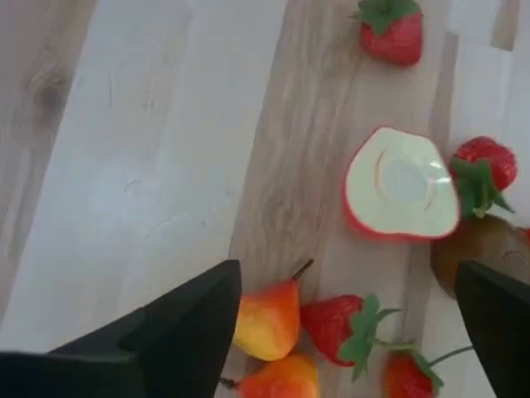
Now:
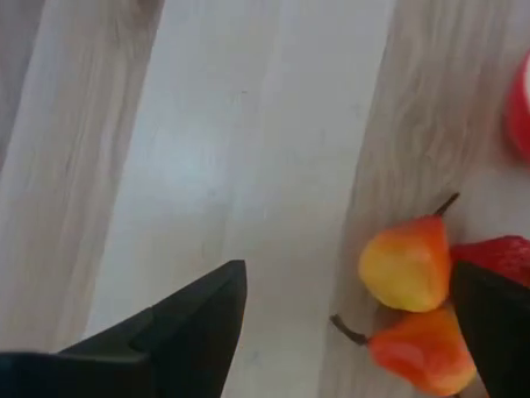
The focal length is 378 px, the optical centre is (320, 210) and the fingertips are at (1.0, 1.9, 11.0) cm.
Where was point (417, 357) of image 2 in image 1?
[271, 397]
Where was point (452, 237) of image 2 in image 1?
[307, 296]
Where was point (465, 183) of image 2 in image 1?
[318, 251]
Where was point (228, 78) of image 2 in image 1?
[121, 168]
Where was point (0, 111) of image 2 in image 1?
out of view
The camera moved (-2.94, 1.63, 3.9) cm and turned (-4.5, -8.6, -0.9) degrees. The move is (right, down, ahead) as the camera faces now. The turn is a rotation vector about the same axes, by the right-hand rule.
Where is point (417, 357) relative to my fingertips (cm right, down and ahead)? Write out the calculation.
Match in image 1: (271, 397)
Lens distortion: small
With the camera's turn undone = (271, 397) rotated by (4.5, 8.6, 0.9) degrees = (326, 360)
Shift in x = 326 − 417 = -91 px
Pixels from centre = 326 − 320 = 6 px
Depth = (focal length × move right − pixels from centre × move ahead) / shift = (378 × (-2.94) − 6 × 3.9) / (-91) = (-1111.32 − 23.4) / (-91) = -1134.72 / (-91) = 12.5 cm
Right of the camera = (x − centre x) × depth / focal length = (417 − 320) × 12.5 / 378 = 3.2 cm
Down from the camera = (y − centre y) × depth / focal length = (357 − 210) × 12.5 / 378 = 4.9 cm
From the fingertips = (right, down, depth) − fingertips = (3.2, 4.9, 12.5) − (1.0, 1.9, 11.0) = (2.2, 3.0, 1.5) cm
Between the fingers? no
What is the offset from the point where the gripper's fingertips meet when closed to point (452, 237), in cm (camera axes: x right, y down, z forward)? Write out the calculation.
Match in image 1: (307, 296)
Lens distortion: small
With the camera's turn undone = (307, 296) rotated by (4.5, 8.6, 0.9) degrees = (363, 266)
Shift in x = 363 − 452 = -89 px
Pixels from centre = 363 − 320 = 43 px
Depth = (focal length × move right − pixels from centre × move ahead) / shift = (378 × (-2.94) − 43 × 3.9) / (-89) = (-1111.32 − 167.7) / (-89) = -1279.02 / (-89) = 14.4 cm
Right of the camera = (x − centre x) × depth / focal length = (452 − 320) × 14.4 / 378 = 5.0 cm
Down from the camera = (y − centre y) × depth / focal length = (237 − 210) × 14.4 / 378 = 1.0 cm
From the fingertips = (right, down, depth) − fingertips = (5.0, 1.0, 14.4) − (1.0, 1.9, 11.0) = (4.0, -0.9, 3.4) cm
Between the fingers? no
